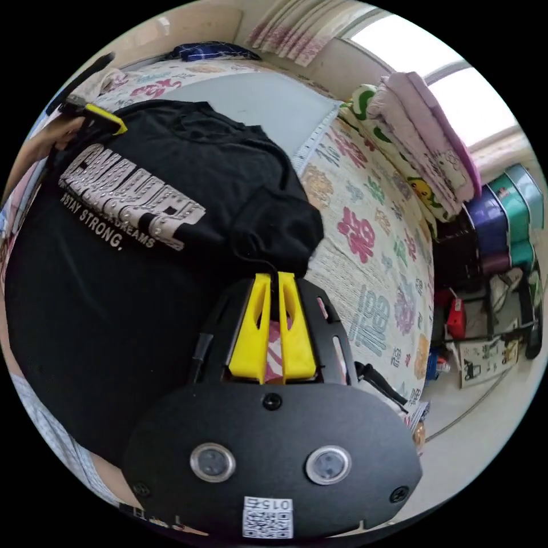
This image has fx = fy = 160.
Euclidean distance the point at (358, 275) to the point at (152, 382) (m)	0.454
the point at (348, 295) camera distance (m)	0.339
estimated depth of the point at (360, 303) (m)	0.352
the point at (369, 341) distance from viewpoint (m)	0.353
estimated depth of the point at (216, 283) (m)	0.219
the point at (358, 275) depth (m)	0.365
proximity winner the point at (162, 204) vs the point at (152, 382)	point at (152, 382)
